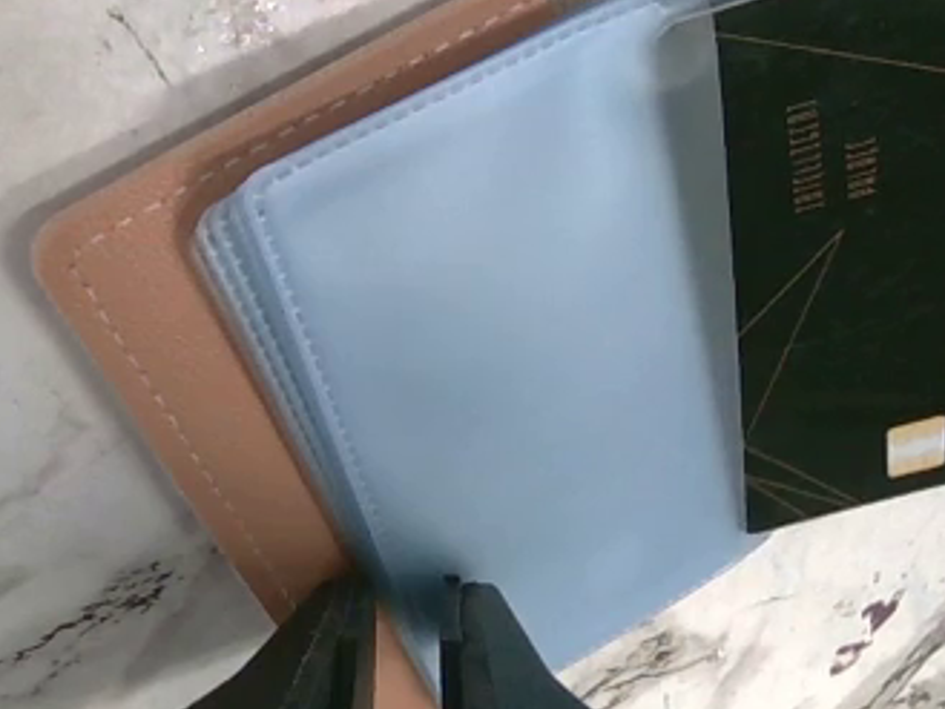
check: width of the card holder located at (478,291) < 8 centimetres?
yep
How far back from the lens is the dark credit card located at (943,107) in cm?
12.6 centimetres
